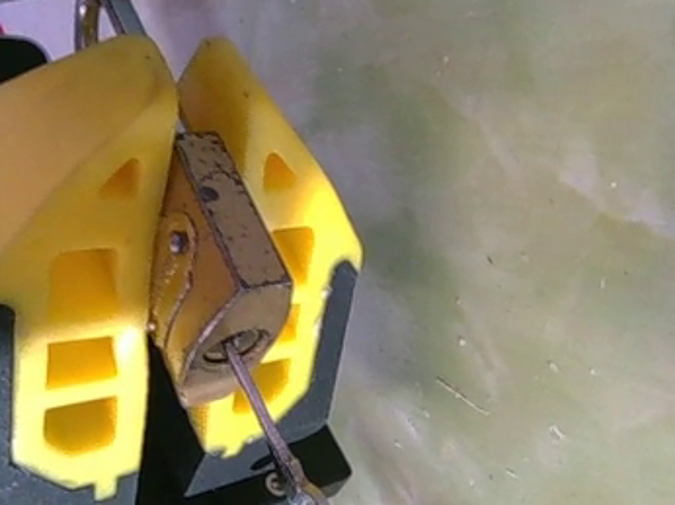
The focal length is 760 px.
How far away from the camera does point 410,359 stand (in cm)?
17.0

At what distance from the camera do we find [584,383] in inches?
4.72

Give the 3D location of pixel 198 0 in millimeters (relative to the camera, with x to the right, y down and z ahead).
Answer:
(-40, -71, 214)

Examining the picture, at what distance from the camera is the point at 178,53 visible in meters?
0.24

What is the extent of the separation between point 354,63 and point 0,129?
0.07m

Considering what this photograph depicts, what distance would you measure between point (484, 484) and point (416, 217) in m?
0.06

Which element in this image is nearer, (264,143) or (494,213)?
(264,143)

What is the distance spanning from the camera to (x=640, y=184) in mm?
98

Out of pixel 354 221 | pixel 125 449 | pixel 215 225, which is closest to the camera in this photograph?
pixel 215 225

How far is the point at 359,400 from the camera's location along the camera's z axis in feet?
0.67

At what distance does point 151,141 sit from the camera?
93 mm

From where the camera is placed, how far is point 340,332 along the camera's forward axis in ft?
0.43

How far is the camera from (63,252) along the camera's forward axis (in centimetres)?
9.8

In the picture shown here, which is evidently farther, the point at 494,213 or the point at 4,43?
the point at 4,43

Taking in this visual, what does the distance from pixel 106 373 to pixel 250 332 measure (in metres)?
0.02

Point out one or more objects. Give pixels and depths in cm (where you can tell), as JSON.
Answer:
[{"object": "key", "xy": [277, 447]}, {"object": "padlock", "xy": [211, 270], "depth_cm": 9.2}]

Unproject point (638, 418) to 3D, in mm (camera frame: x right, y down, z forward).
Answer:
(44, 24, 111)

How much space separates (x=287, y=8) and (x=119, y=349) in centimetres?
9.4
